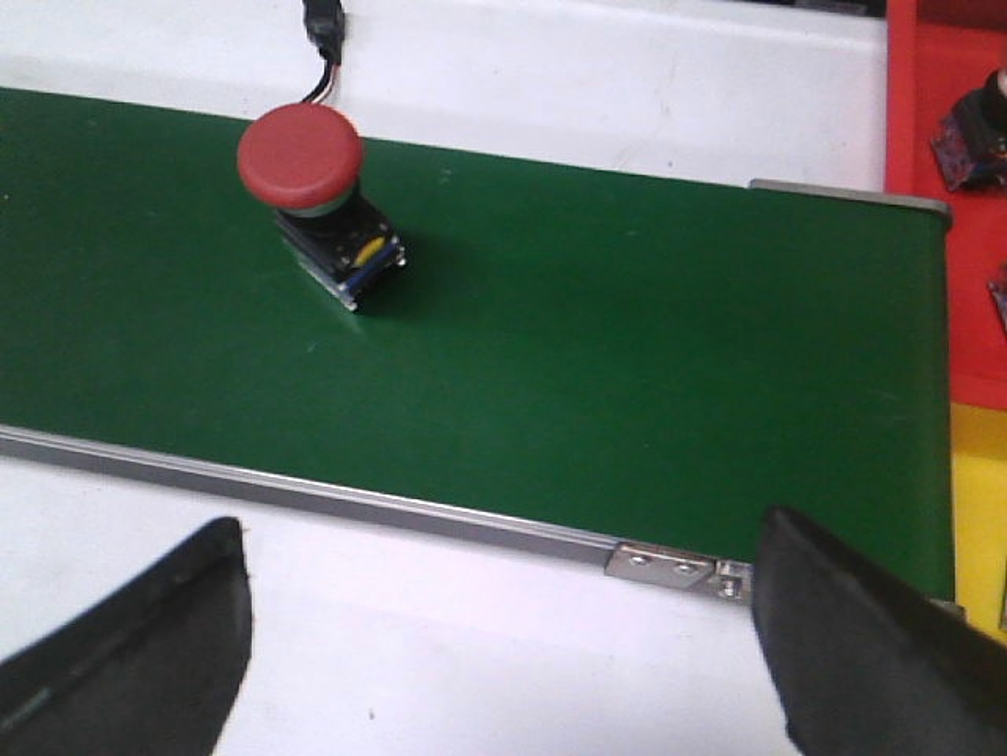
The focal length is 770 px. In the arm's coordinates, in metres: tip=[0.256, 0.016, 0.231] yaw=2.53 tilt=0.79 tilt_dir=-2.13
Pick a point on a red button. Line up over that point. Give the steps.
Red button: at (302, 150)
Spot straight below the gripper: (547, 666)
Gap right in the image: about -0.061 m
Gap up in the image: about 0.129 m
Image right, in the arm's axes = (cos(yaw), sin(yaw)) = (cos(2.53), sin(2.53)) = (-0.819, 0.574)
Image up, in the arm's axes = (-sin(yaw), cos(yaw)) = (-0.574, -0.819)
Move = gap right * image right + gap up * image up = -0.061 * (-0.819, 0.574) + 0.129 * (-0.574, -0.819) = (-0.024, -0.141) m
Goal = tip + move = (0.256, 0.016) + (-0.024, -0.141) = (0.232, -0.125) m
Length of the move = sqrt((-0.024)^2 + (-0.141)^2) = 0.143 m
Already lined up (within 0.02 m)? 0.143 >= 0.02, so no
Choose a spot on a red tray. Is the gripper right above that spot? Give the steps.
Red tray: at (946, 43)
Spot straight below the gripper: (547, 666)
Gap right in the image: about 0.227 m
Gap up in the image: about 0.307 m
Image right, in the arm's axes = (cos(yaw), sin(yaw)) = (cos(2.53), sin(2.53)) = (-0.819, 0.574)
Image up, in the arm's axes = (-sin(yaw), cos(yaw)) = (-0.574, -0.819)
Move = gap right * image right + gap up * image up = 0.227 * (-0.819, 0.574) + 0.307 * (-0.574, -0.819) = (-0.362, -0.121) m
Goal = tip + move = (0.256, 0.016) + (-0.362, -0.121) = (-0.106, -0.105) m
Length of the move = sqrt((-0.362)^2 + (-0.121)^2) = 0.382 m
Lined up (within 0.02 m)? 0.382 >= 0.02, so no
